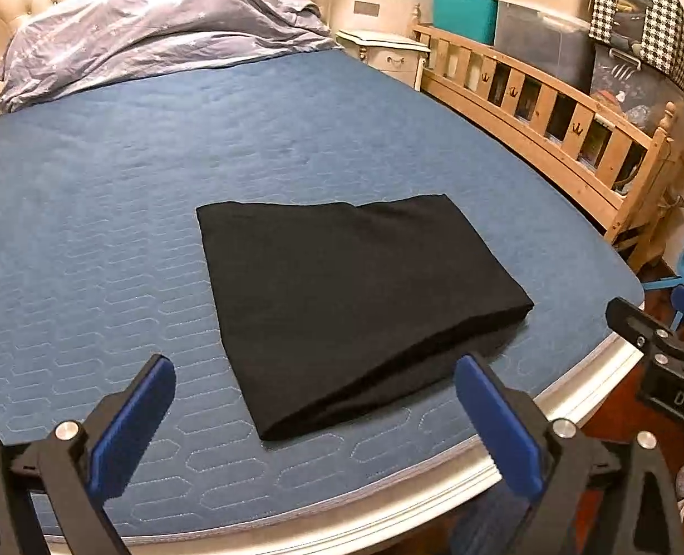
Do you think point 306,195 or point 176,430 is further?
point 306,195

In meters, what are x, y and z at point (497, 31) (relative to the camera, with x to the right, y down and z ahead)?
(0.781, -1.168, 1.229)

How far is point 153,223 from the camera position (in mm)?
393

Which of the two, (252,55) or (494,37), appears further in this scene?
(494,37)

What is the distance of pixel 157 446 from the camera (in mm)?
217

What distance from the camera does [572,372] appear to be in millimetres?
305

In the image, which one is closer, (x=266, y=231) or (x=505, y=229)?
(x=266, y=231)

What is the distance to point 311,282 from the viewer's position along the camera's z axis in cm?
33.2

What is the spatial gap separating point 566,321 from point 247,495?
38.5cm

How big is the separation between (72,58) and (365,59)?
1343mm

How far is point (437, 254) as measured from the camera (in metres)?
0.381

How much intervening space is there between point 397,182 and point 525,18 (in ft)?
4.479

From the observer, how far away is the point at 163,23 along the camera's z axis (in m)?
0.815

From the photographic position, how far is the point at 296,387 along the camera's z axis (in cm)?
25.9

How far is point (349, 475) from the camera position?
0.226m

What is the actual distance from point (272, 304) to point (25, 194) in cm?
54.7

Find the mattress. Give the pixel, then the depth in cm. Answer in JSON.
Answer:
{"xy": [68, 240], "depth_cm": 35.2}

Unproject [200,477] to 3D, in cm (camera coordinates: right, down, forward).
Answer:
(-10.0, 14.8, 20.7)
